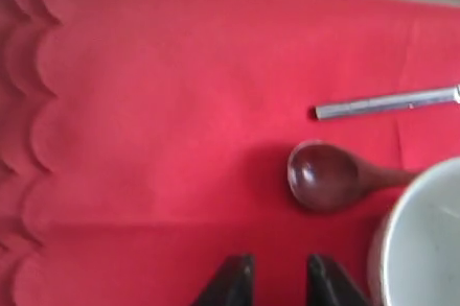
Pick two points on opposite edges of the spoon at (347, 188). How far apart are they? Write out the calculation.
Physical size ≈ 3.5 cm
Edges: (341, 209), (357, 155)
Apparent size = √((357 - 341)² + (209 - 155)²) = 56 px
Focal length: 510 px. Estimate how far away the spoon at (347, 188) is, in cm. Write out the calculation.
Distance = focal length × physical size / apparent size = 510 × 3.5 / 56 = 31.9 cm
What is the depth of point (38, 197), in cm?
24.5
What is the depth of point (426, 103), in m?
0.35
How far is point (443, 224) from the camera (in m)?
0.32
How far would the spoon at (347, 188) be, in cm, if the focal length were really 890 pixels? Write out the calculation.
Distance = focal length × physical size / apparent size = 890 × 3.5 / 56 = 55.6 cm
